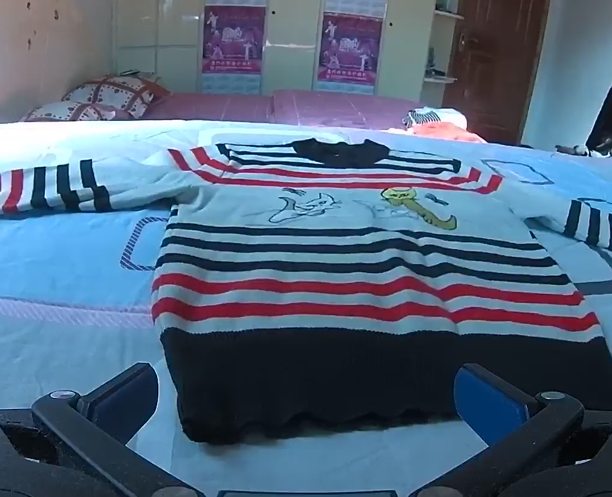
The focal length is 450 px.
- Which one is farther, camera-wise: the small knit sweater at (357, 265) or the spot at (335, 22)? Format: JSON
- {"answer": "spot at (335, 22)"}
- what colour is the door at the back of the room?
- the door is a reddish brown.
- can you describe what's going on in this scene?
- a striped knit sweater is spread out flat on a light blue bedspread, with two dark gripper jaws reaching in from the bottom. behind it there's a pink-covered surface with patterned pillows, some pale cupboards with purple posters, and a door.
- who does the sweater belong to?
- can't tell from the photo
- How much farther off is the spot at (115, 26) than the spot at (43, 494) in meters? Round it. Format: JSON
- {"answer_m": 2.5}
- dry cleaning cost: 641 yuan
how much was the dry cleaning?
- 641 yuan
